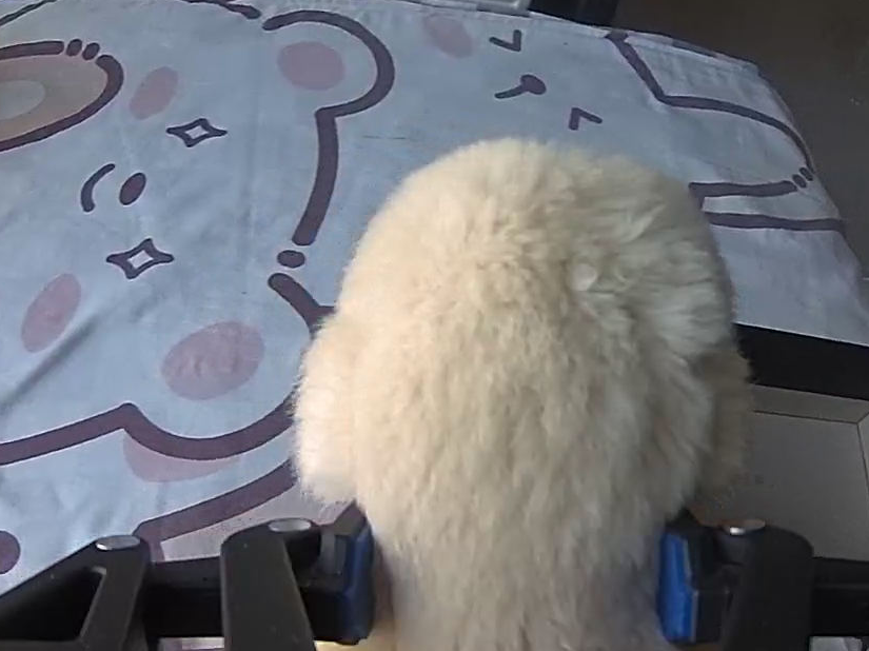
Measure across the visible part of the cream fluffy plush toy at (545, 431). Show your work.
Physical span ~ 7.6 cm
Endpoints: (296, 439), (749, 426)
Span in pixels = sqrt((749 - 296)**2 + (439 - 426)**2) = 453 px
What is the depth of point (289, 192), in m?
0.43
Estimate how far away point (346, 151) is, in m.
0.46
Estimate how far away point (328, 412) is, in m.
0.12
